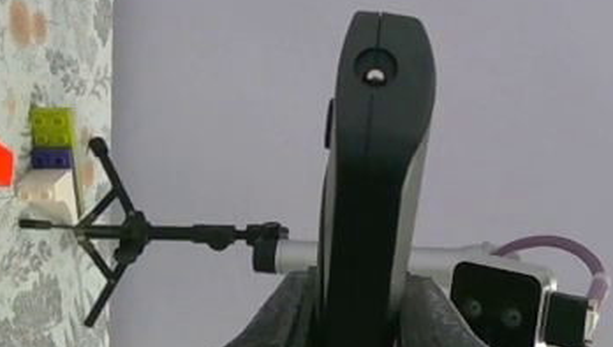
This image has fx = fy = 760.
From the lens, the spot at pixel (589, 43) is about eight hundred seventy-eight millimetres away.
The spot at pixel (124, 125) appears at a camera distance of nine hundred five millimetres.
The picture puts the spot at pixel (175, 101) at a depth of nine hundred three millimetres.
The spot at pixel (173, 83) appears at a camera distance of nine hundred four millimetres.
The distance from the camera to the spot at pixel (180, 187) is eight hundred ninety-eight millimetres.
